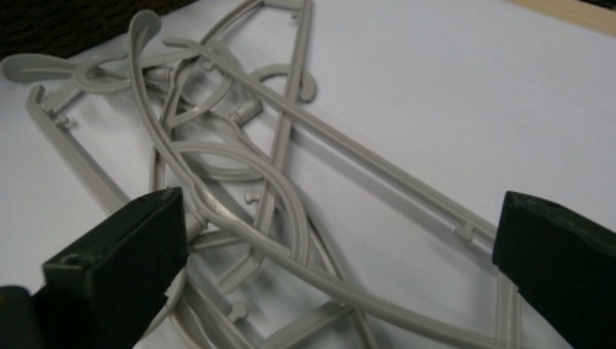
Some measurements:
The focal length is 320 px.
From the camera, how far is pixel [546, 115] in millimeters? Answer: 249 millimetres from the camera.
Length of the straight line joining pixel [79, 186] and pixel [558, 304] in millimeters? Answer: About 280 millimetres apart.
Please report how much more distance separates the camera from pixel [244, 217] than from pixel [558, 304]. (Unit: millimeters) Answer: Depth difference is 141 millimetres.
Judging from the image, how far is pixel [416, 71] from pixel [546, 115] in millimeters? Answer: Around 109 millimetres.
